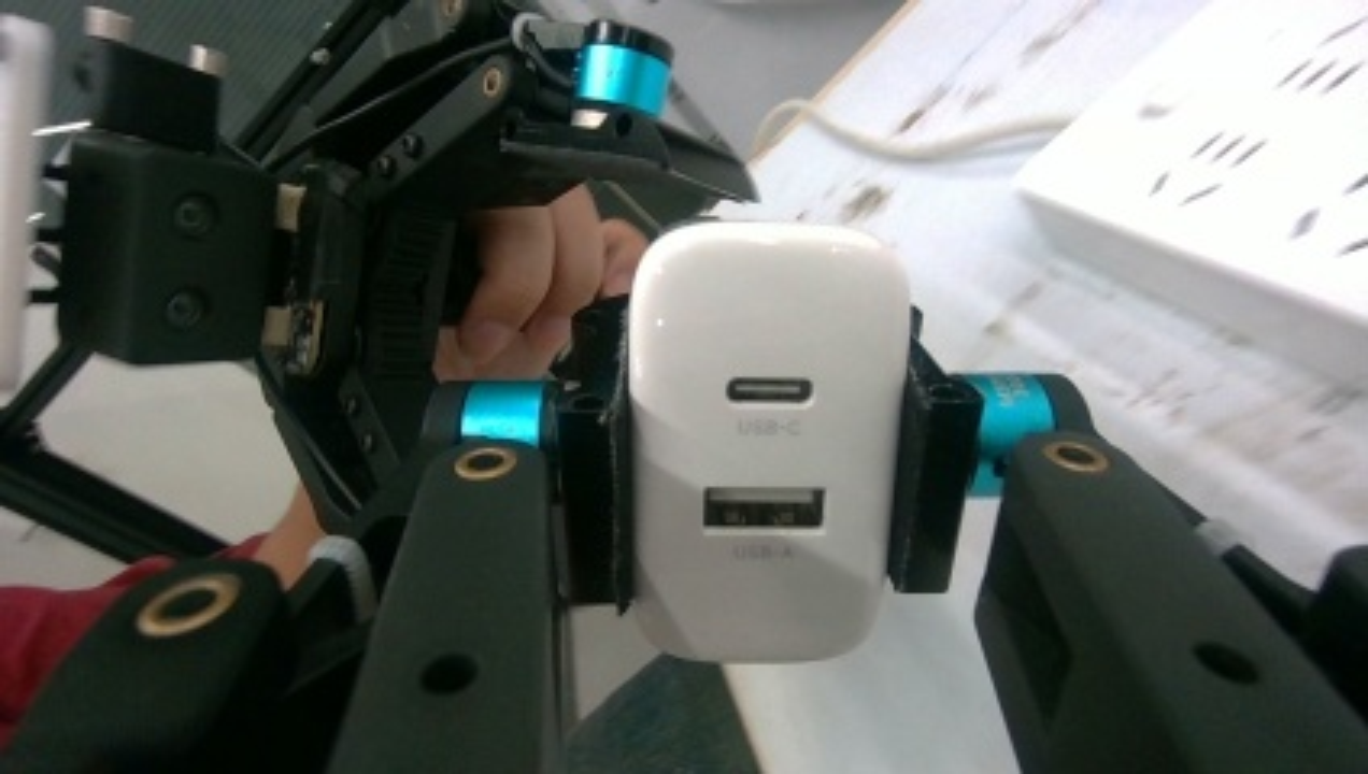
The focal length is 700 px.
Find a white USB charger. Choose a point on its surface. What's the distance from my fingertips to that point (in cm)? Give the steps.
Where the fingertips would meet: pixel (738, 427), depth ≈ 11.2 cm
White USB charger: pixel (769, 436), depth ≈ 9.2 cm
Forward = object depth - fingertip depth = 9.2 - 11.2 = -2.0 cm
Right of the fingertips ≈ 0.2 cm
Down from the fingertips ≈ 0.0 cm
Straight-line distance = sqrt(forward^2 + right^2 + down^2) = sqrt((-2.0)^2 + 0.2^2 + 0.0^2) = 2.0 cm
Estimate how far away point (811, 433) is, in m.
0.092
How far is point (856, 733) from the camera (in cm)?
18.3
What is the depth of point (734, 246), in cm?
8.8
